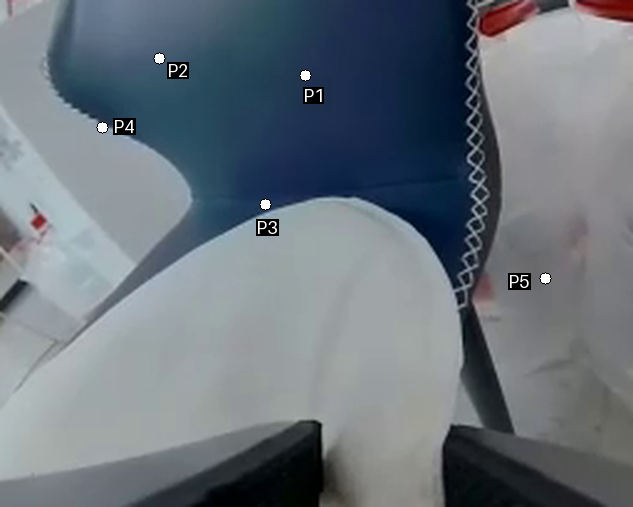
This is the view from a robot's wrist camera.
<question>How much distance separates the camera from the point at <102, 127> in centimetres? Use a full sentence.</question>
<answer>Along the camera's viewing axis, the point at <102, 127> is 68.5 cm out.</answer>
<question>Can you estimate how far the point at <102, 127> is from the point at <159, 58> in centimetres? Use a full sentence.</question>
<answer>The actual distance between the point at <159, 58> and the point at <102, 127> is close to 48.7 cm.</answer>
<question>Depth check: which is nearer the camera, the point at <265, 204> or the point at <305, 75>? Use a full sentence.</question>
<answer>Of the point at <265, 204> and the point at <305, 75>, the one in front from the camera's view is the point at <305, 75>.</answer>
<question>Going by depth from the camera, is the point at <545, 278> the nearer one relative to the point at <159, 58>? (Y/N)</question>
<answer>N</answer>
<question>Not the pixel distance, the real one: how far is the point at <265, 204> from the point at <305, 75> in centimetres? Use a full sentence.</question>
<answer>The segment joining the point at <265, 204> and the point at <305, 75> has a length of 17.0 cm.</answer>
